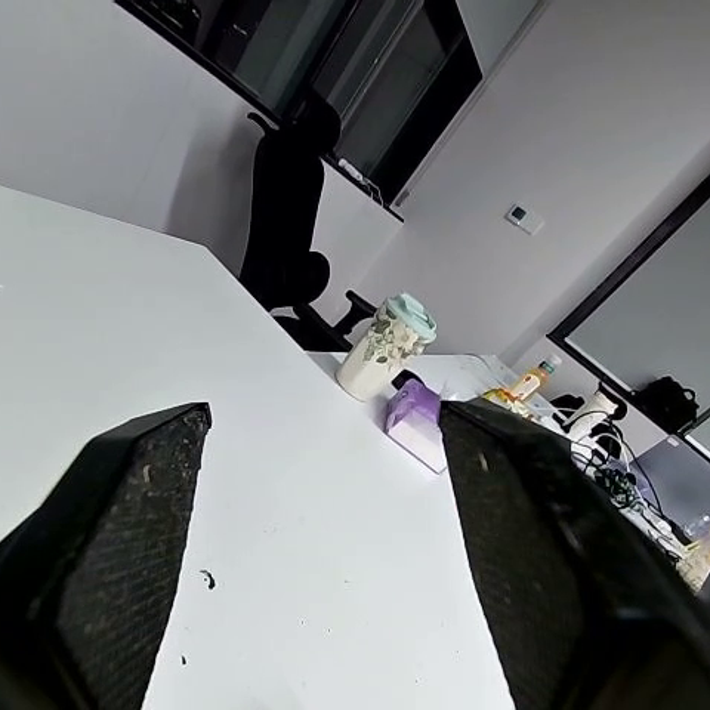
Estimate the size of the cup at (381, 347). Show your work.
Real span ~ 15.5 cm
Edges: (342, 387), (423, 306)
Span in the image = sqrt((423 - 342)**2 + (387 - 306)**2) = 115 px
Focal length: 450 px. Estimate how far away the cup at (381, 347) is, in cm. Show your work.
Distance = focal length * real span / span in the image = 450 * 15.5 / 115 = 60.7 cm
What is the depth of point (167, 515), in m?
0.080
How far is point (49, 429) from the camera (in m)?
0.286
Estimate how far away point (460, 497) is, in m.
0.090
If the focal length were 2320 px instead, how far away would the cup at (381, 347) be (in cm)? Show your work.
Distance = focal length * real span / span in the image = 2320 * 15.5 / 115 = 312.7 cm
